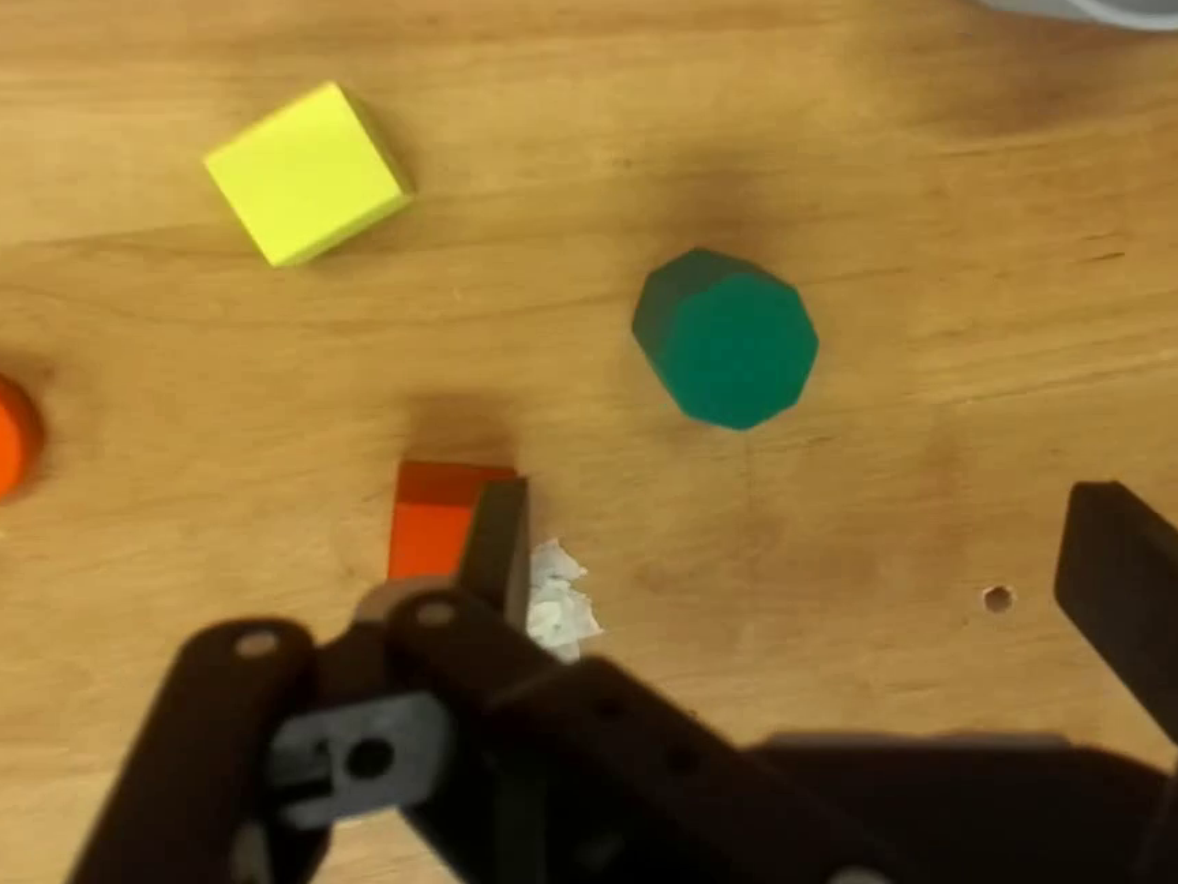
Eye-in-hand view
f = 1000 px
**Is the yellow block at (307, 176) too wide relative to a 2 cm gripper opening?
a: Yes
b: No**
a

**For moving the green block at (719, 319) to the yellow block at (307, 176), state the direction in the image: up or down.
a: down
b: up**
b

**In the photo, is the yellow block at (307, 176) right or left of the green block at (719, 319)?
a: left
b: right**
a

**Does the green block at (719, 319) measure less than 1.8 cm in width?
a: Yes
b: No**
b

